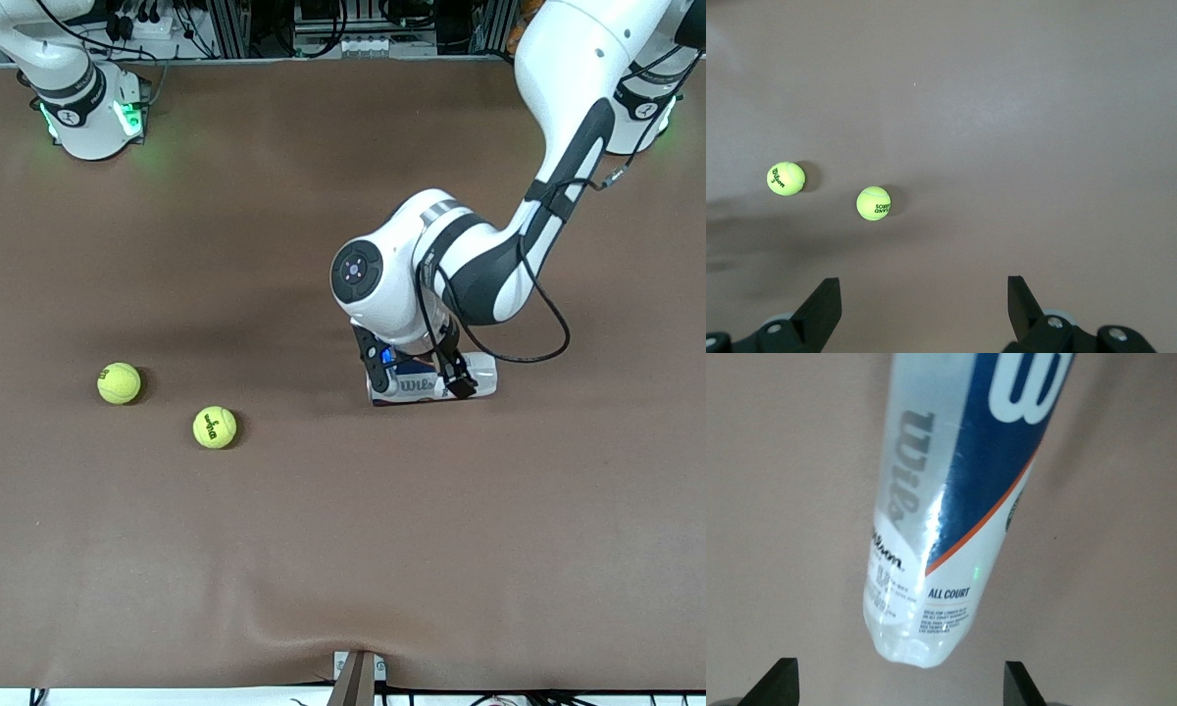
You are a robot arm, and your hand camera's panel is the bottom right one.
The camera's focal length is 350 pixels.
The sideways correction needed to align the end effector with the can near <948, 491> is 2.1 centimeters right.
